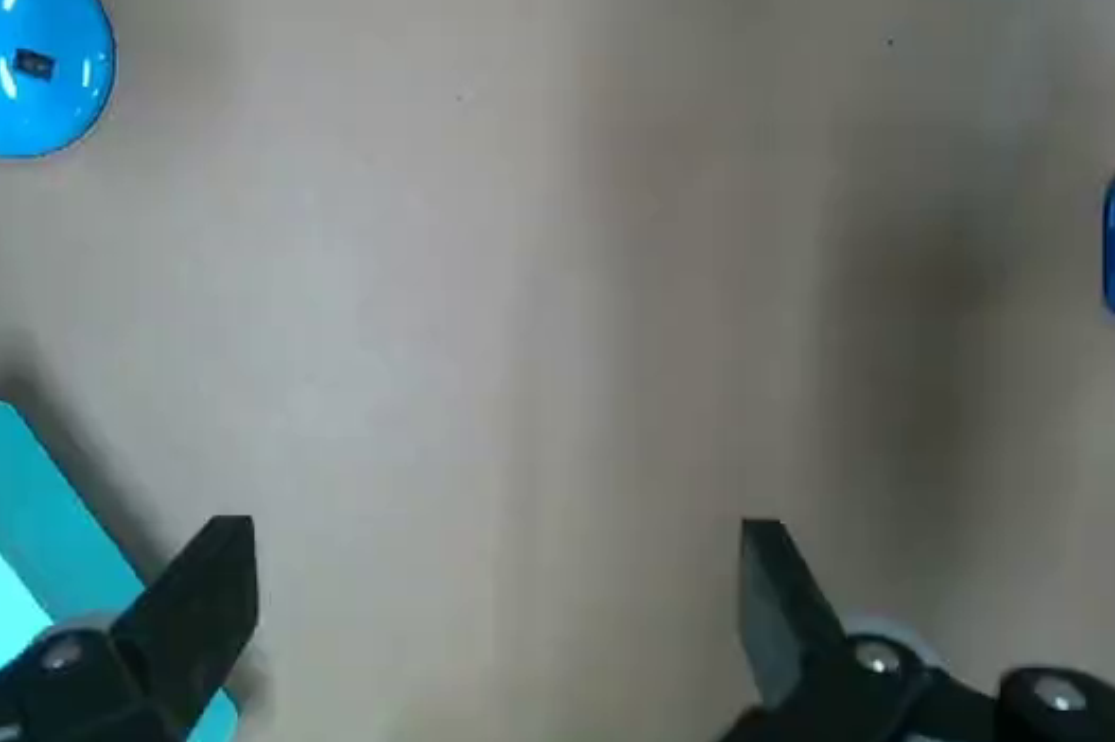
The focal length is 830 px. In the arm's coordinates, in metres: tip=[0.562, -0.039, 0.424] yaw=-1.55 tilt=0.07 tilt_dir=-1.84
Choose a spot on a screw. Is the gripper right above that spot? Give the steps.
Screw: at (1058, 692)
Going straight down, the gripper lands at: (504, 246)
Error right in the picture ~ 0.061 m
Error up in the picture ~ 0.014 m (measured parallel to the ground, though from here the point appears below the landing spot)
Picture right, in the arm's axes = (cos(yaw), sin(yaw)) = (cos(-1.55), sin(-1.55)) = (0.021, -1.000)
Picture up, in the arm's axes = (-sin(yaw), cos(yaw)) = (1.000, 0.021)
Move = error right * picture right + error up * picture up = 0.061 * (0.021, -1.000) + 0.014 * (1.000, 0.021) = (0.015, -0.061) m
Target = tip + move = (0.562, -0.039) + (0.015, -0.061) = (0.577, -0.100) m
Distance to move = sqrt(0.015**2 + (-0.061)**2) = 0.063 m
Lined up (within 0.02 m)? 0.063 >= 0.02, so no
